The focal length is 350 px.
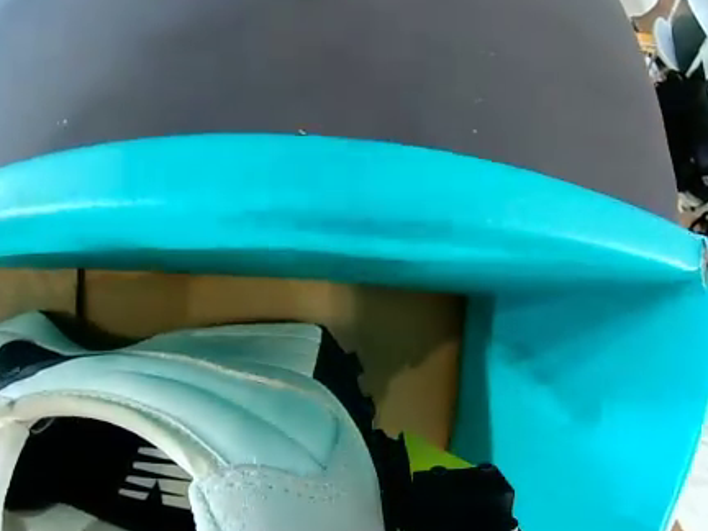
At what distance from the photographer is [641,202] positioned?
7.98 inches

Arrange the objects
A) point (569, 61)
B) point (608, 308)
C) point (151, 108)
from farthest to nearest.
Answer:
point (569, 61) > point (151, 108) > point (608, 308)

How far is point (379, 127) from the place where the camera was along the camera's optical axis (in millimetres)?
180

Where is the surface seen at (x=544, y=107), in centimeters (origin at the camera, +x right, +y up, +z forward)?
(12.8, 11.3, 19.5)

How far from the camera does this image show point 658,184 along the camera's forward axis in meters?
0.208

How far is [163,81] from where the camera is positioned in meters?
0.168

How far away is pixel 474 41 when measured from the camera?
19.2 centimetres

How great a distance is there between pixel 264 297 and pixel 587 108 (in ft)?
0.857

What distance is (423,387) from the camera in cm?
17.2

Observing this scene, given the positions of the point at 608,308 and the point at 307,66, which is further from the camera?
the point at 307,66

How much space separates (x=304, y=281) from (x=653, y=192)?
28.6 cm

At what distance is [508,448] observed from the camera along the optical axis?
0.114m

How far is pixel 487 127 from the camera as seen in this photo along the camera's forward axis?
0.188 m

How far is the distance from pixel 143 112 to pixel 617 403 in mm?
253

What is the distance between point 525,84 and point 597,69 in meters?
0.101

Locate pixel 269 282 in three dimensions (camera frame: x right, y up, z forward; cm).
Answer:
(-4.1, -0.8, 16.4)

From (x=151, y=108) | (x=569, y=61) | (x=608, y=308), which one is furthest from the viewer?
(x=569, y=61)

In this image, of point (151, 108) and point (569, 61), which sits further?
point (569, 61)

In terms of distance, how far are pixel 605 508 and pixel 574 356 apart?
48 millimetres

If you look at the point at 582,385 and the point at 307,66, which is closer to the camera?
the point at 582,385

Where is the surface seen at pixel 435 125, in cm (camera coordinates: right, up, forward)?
(4.5, 8.1, 18.4)

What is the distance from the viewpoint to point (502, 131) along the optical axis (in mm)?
189

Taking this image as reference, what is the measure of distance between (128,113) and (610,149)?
0.331 meters
